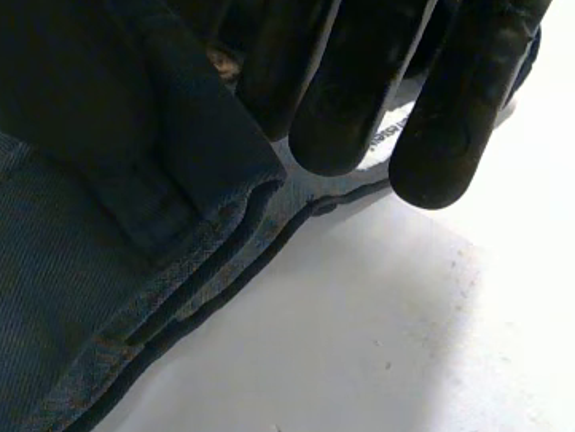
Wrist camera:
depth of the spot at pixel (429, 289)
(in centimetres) 19.2 cm
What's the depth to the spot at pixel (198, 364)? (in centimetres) 15.3 cm
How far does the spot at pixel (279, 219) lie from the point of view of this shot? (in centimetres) 18.5 cm
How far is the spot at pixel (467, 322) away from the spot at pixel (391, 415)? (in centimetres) 4.3 cm
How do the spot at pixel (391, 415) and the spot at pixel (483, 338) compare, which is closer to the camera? the spot at pixel (391, 415)
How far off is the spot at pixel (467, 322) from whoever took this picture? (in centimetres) 18.6 cm
